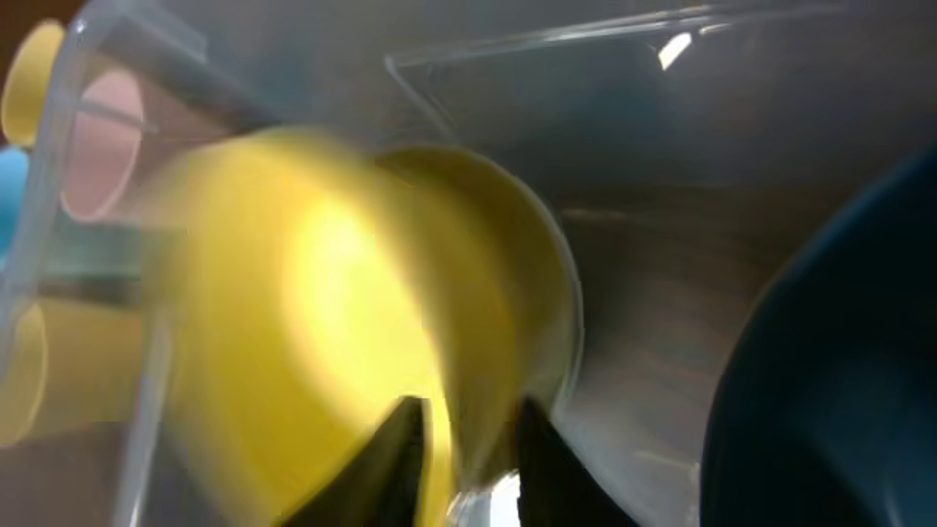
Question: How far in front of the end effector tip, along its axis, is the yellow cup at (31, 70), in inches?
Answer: 9 inches

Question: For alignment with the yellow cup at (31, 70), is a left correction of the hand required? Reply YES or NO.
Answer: YES

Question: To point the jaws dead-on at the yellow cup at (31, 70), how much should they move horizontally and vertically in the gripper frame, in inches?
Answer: left by 10 inches, up by 2 inches

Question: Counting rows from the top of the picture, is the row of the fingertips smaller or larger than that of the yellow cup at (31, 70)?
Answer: larger

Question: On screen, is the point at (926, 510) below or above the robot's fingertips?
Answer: below

